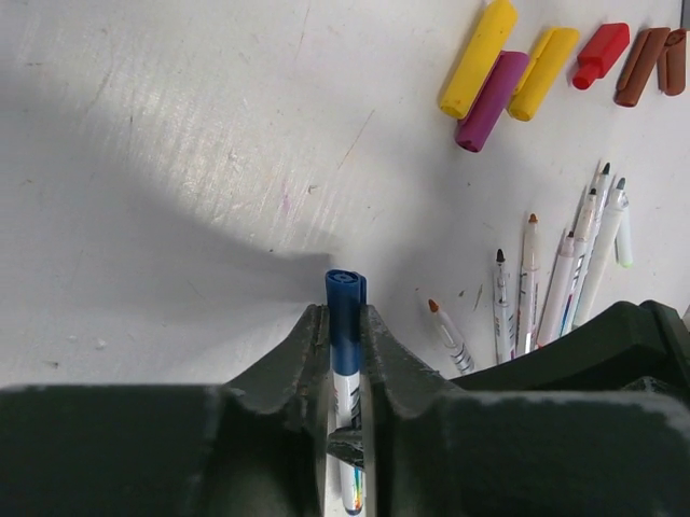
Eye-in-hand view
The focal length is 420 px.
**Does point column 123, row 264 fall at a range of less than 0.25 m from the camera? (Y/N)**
Y

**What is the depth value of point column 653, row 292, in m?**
0.422 m

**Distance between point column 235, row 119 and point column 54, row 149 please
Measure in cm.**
4.4 cm

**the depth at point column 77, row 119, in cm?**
9.6 cm

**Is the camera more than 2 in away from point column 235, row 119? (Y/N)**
Y

